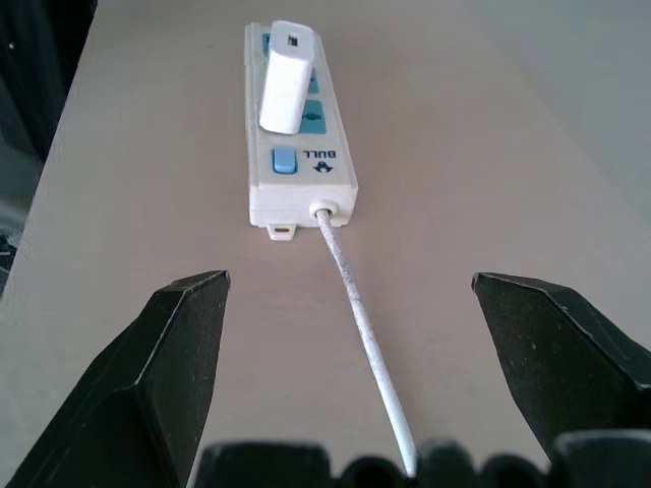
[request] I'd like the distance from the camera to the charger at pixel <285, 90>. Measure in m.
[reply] 0.213
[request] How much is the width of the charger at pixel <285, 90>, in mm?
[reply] 23
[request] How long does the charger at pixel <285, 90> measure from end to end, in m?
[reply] 0.060
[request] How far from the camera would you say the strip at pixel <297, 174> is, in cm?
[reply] 21.5
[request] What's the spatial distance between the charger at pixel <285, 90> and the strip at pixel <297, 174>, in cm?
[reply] 4.5
